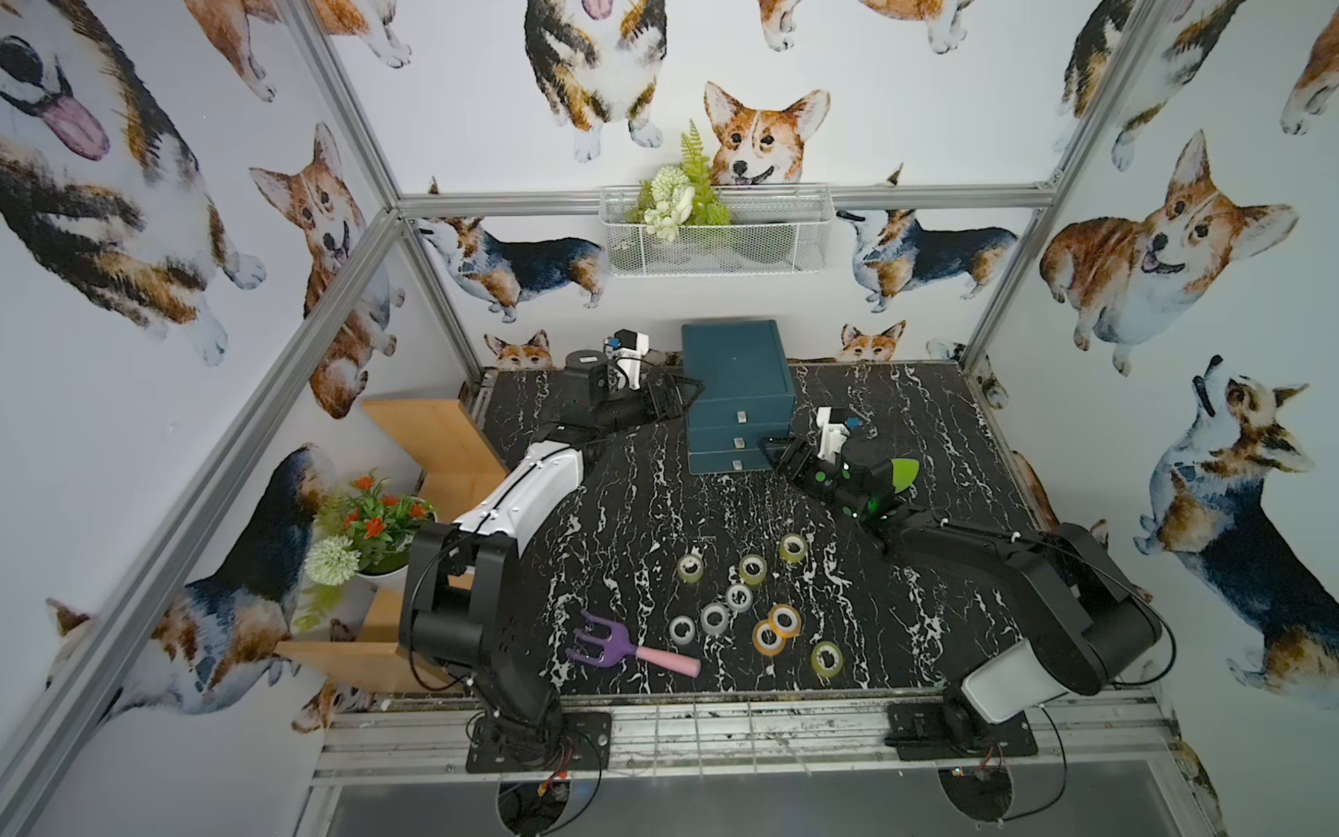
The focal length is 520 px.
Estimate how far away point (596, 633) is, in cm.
85.3
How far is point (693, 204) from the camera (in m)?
0.807
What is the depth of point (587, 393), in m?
0.677
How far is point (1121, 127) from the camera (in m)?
0.831
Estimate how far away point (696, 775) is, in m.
0.733
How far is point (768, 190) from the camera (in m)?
0.949
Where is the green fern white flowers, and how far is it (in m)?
(674, 198), 0.808 m
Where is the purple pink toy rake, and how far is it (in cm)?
(614, 648), 83.8 cm
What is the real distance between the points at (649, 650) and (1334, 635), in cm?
81.5
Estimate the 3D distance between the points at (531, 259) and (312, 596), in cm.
68.0
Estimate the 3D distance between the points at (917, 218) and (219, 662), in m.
1.238
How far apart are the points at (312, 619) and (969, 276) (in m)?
1.298
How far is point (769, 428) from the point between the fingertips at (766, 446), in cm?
8.5
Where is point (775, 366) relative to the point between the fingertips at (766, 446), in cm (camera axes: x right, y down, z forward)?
2.4, -13.9, 6.3
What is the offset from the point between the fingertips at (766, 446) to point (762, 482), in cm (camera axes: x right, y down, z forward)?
1.1, 8.3, 16.3
